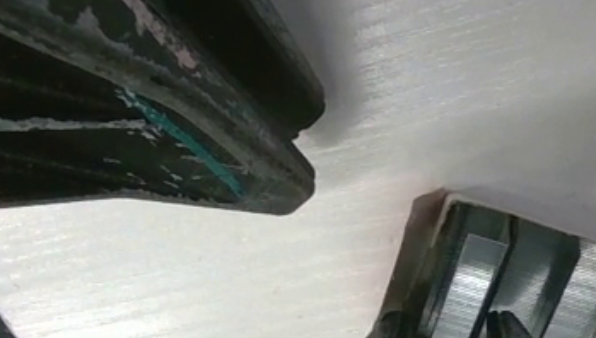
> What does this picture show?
A close-up of a scuffed dark gripper part with a teal streak above a pale, faintly lined surface, with a brown-edged object holding shiny grey strips at the lower right.
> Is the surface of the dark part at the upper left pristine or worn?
Worn and scuffed
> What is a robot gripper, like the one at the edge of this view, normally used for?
It is used to grasp, hold and move objects.
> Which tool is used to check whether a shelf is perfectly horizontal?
A spirit level
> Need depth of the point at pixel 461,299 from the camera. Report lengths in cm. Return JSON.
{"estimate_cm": 14.1}
